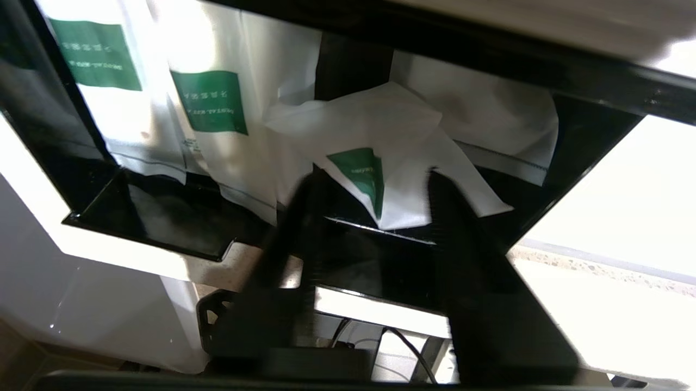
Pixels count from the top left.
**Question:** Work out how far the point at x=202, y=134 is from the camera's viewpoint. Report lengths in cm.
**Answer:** 15.3 cm

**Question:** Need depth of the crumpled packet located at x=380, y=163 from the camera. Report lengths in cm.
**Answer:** 13.5 cm

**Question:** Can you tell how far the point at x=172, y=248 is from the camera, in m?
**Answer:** 0.185 m

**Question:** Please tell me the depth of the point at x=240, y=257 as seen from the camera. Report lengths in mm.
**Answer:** 194 mm

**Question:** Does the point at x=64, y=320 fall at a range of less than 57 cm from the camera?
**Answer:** no

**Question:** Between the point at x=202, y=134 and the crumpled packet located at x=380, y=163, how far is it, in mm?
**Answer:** 79 mm

